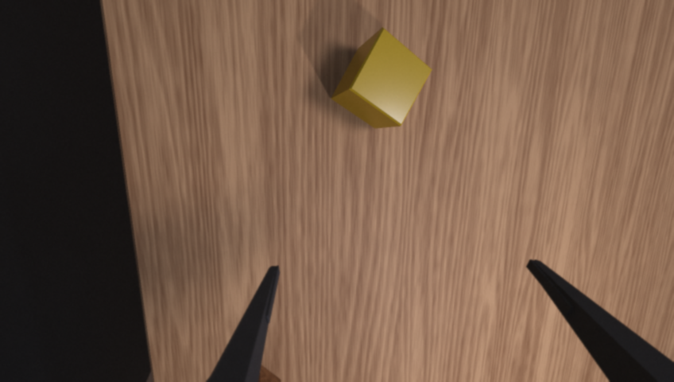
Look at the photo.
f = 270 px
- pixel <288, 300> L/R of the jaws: Left
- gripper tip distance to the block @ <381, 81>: 5.1 inches
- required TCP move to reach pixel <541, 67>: Right: 7.5 inches; up: 1.7 inches; forward: 8.9 inches
